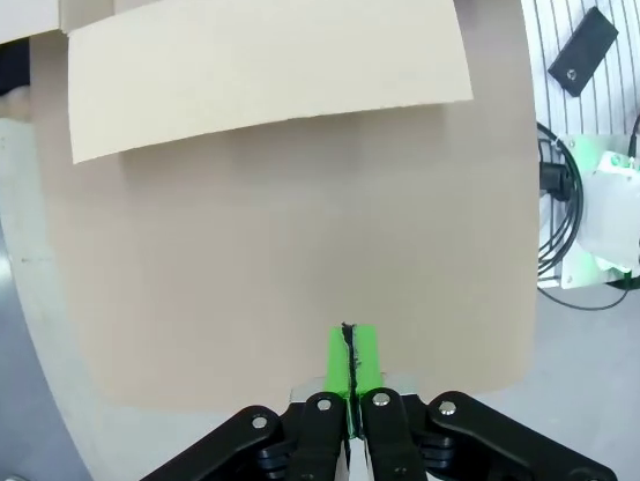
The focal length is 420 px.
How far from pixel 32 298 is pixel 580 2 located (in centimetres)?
202.2

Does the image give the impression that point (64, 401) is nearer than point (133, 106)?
No

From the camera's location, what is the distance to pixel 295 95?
0.968 feet

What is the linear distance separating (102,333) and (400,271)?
389mm

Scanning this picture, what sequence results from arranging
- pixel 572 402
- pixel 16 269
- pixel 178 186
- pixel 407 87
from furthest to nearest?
pixel 16 269 > pixel 572 402 > pixel 178 186 > pixel 407 87

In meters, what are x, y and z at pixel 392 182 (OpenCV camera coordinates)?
(0.075, -0.060, 0.426)

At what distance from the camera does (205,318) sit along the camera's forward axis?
18.76 inches

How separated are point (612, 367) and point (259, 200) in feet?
4.628

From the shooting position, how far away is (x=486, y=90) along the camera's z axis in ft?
1.299

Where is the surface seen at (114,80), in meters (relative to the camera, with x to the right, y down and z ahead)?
(-0.174, -0.135, 0.306)

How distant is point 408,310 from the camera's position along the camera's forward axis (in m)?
0.460

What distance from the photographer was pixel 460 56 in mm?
282

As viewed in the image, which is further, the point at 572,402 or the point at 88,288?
the point at 572,402

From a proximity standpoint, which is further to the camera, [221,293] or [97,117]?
[221,293]

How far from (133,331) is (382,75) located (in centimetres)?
42.1

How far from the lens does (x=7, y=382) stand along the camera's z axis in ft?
5.360

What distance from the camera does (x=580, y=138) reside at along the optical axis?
0.523 metres

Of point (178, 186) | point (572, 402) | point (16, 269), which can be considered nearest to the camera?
point (178, 186)

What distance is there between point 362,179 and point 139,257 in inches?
10.74

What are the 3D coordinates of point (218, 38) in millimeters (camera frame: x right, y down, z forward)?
(-80, -159, 296)

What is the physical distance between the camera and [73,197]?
45.0cm

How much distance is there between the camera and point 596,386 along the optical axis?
1.196 m

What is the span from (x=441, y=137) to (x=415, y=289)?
16.8cm
